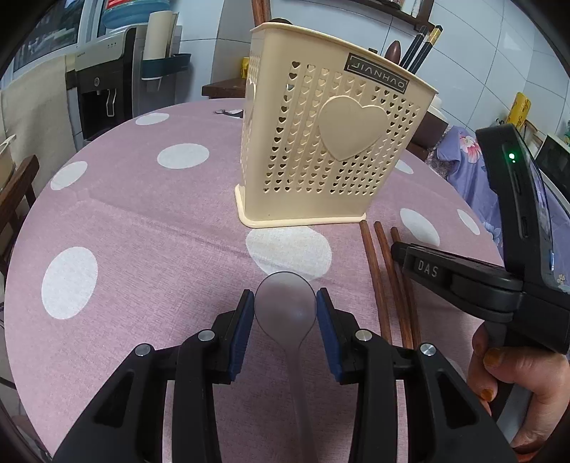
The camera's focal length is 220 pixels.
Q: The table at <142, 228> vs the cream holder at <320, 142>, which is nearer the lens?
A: The cream holder
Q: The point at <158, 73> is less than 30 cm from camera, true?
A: No
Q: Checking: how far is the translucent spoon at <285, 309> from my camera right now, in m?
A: 0.114 m
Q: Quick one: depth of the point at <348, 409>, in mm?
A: 101 mm
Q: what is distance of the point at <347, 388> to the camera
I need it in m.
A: 0.110 m
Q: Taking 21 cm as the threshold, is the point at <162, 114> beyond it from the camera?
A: Yes
